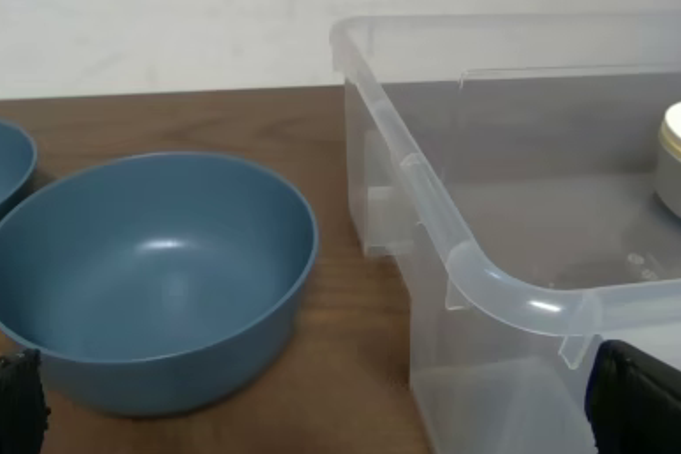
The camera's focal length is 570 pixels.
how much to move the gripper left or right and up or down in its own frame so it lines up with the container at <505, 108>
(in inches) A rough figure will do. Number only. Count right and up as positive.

6, -3

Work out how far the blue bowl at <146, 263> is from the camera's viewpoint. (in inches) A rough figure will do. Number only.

14

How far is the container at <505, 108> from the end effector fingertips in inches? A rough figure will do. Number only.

14

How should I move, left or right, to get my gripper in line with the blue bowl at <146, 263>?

left

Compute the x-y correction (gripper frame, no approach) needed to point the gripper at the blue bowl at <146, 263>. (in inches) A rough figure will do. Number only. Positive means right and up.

-4, -6

